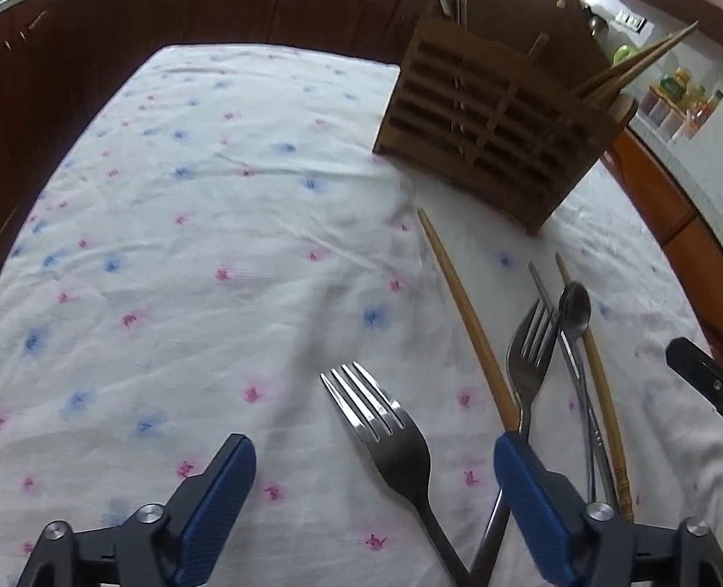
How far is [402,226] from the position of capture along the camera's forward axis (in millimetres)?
275

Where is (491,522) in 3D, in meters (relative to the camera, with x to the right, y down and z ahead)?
(0.070, 0.121, 0.163)

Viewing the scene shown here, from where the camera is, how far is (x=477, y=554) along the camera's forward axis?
0.151 m

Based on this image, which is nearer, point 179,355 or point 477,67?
point 179,355

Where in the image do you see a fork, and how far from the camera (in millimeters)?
(401, 457), 168 millimeters

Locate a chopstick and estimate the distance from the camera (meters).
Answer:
(471, 323), 0.239 meters

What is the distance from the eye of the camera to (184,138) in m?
0.274

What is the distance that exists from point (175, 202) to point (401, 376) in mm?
189

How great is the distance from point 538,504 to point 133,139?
1.178ft

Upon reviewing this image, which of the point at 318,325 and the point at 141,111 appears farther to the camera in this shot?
the point at 141,111

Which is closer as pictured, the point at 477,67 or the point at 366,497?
the point at 366,497

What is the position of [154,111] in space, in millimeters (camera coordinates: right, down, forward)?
(-200, -183, 290)

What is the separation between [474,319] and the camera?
0.793 ft

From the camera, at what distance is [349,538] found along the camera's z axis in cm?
14.3

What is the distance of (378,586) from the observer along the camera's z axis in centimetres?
13.2

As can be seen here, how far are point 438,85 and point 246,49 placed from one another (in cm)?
31.7

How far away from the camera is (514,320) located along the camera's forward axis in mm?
254

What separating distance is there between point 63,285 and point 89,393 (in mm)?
75

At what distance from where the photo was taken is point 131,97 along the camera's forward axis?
29.9 cm
